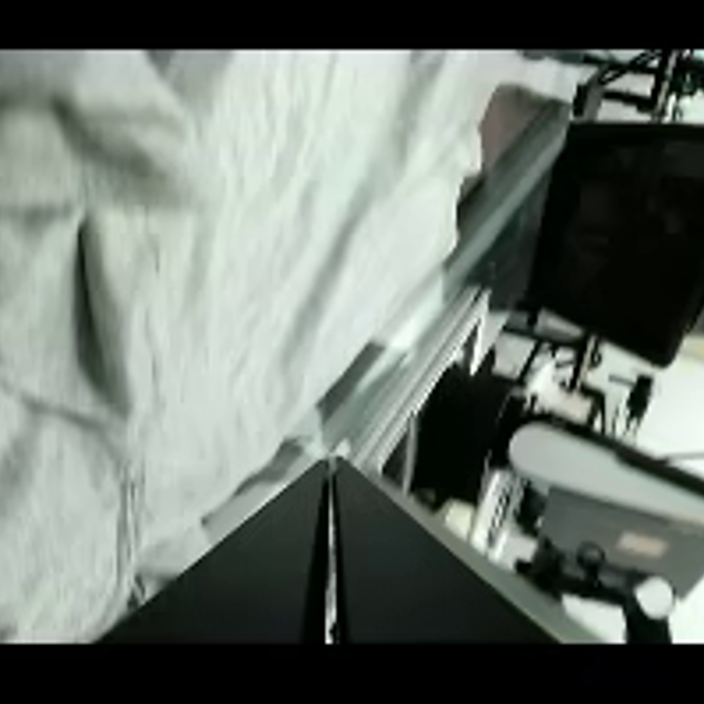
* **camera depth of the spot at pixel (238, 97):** 35 centimetres.
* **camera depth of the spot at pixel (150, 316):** 34 centimetres.
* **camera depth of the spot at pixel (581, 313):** 173 centimetres.
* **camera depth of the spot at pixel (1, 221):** 25 centimetres.
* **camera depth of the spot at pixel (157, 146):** 31 centimetres.
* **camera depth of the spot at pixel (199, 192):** 35 centimetres.
